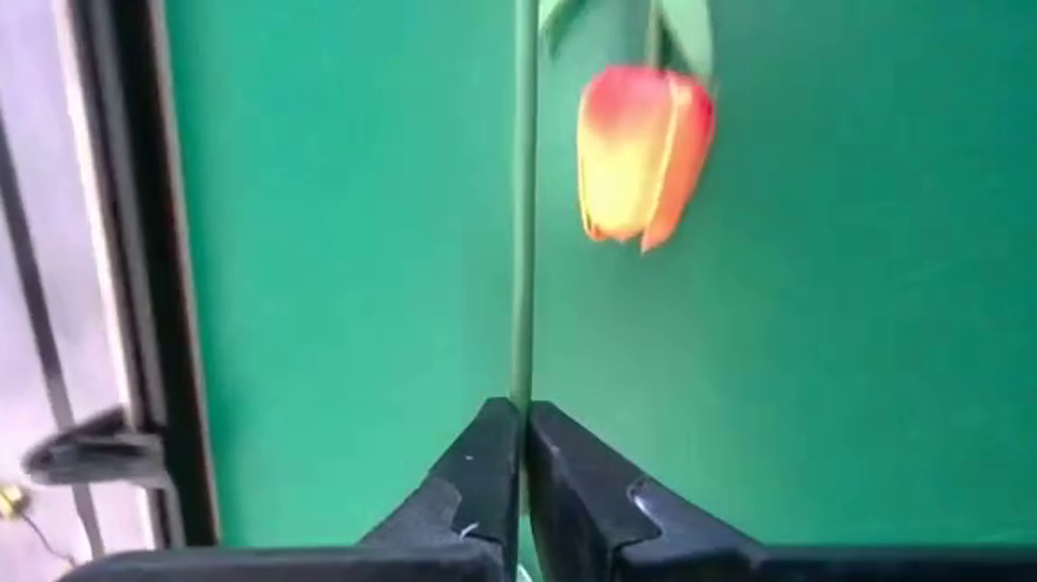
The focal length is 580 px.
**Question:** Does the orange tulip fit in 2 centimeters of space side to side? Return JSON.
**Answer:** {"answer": false}

